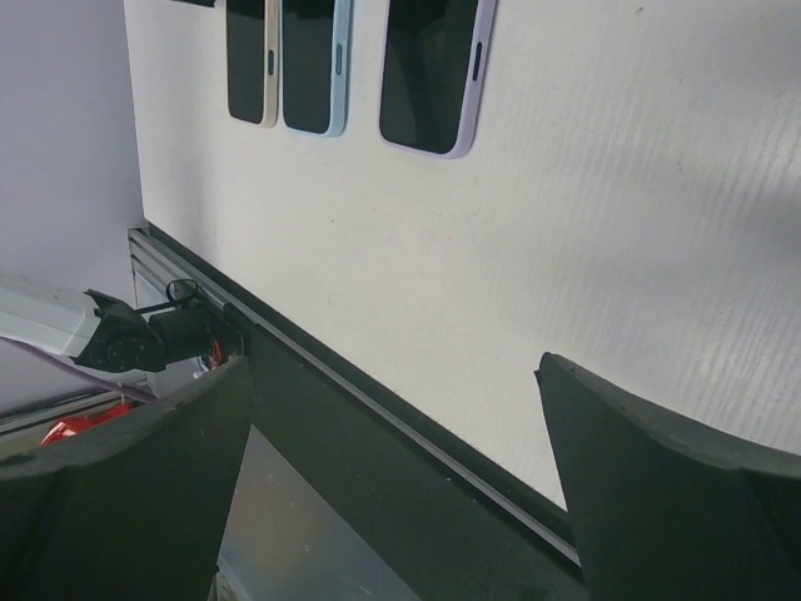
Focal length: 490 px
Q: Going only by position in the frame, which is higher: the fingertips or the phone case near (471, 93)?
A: The phone case near (471, 93)
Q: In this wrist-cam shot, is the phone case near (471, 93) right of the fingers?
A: Yep
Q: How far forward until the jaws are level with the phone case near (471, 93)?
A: 17.7cm
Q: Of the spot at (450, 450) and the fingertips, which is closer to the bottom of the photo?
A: The spot at (450, 450)
